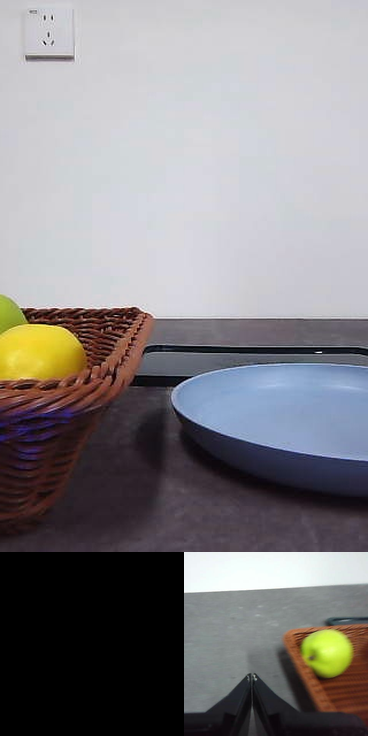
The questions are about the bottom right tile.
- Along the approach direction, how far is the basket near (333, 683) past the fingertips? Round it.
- 12 cm
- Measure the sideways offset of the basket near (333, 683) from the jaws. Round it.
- right by 13 cm
